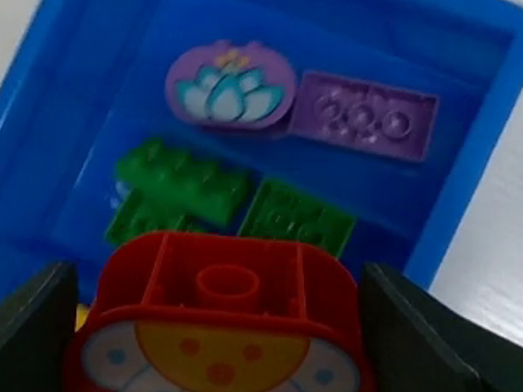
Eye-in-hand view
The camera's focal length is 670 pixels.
Query: If a reach ended at the purple block near (379, 119) instead of the red half-round lego near (216, 352), which way must the arm go to fix it, left or right? Return JSON.
Result: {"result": "left"}
Query: Which would survive longer if the image were gradually cropped from the right: the purple block near (379, 119) or the red half-round lego near (216, 352)? Return JSON.
Result: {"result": "the red half-round lego"}
Query: Would the red half-round lego near (216, 352) take up more of the picture if it were relocated to the purple block near (379, 119)'s position? Return JSON.
Result: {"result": "no"}
